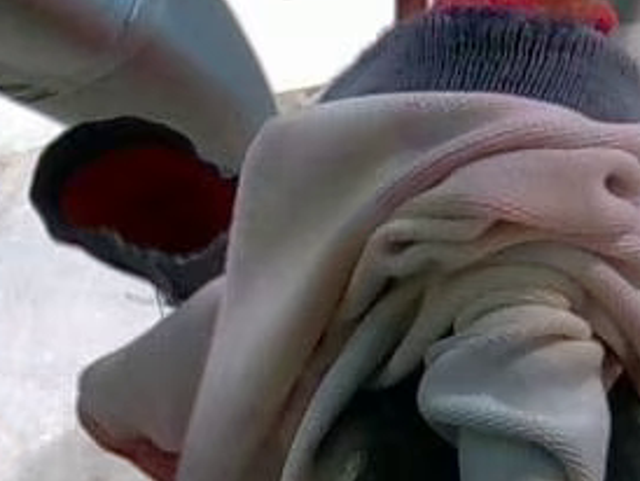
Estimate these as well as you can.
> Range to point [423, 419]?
The camera sees point [423, 419] at a depth of 67 millimeters.
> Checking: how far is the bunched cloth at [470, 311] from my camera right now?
The depth at the bunched cloth at [470, 311] is 71 millimeters.
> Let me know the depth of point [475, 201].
Seen from the camera, point [475, 201] lies at a depth of 72 millimeters.
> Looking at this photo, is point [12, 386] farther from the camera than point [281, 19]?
No
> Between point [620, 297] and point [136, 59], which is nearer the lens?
Point [136, 59] and point [620, 297] differ in depth, and the closer of them is point [620, 297].
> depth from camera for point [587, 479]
From the viewpoint of this photo, point [587, 479] is 62 millimeters away.
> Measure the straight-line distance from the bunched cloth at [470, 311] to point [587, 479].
A string stretched from the bunched cloth at [470, 311] to point [587, 479] would measure 16 millimeters.
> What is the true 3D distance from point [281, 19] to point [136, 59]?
distance from point [281, 19] to point [136, 59] is roughly 707 millimeters
